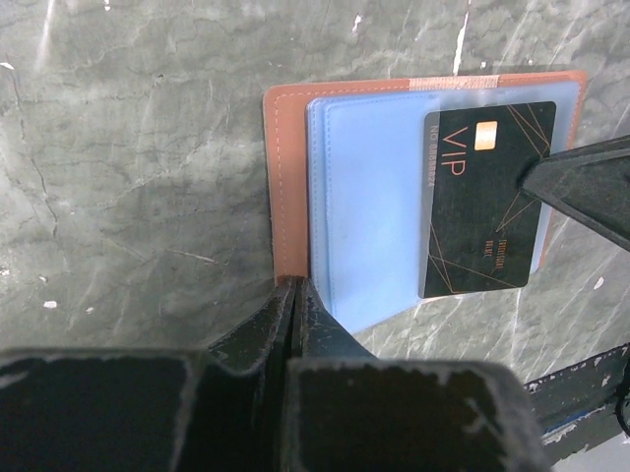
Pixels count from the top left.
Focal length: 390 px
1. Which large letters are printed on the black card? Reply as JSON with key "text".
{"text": "VIP"}
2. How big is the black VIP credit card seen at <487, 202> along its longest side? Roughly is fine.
about 9 cm
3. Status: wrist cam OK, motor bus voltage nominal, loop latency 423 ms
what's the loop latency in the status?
The loop latency is 423 ms.
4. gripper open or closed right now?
The gripper is open.
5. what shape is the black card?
Rectangle with rounded corners
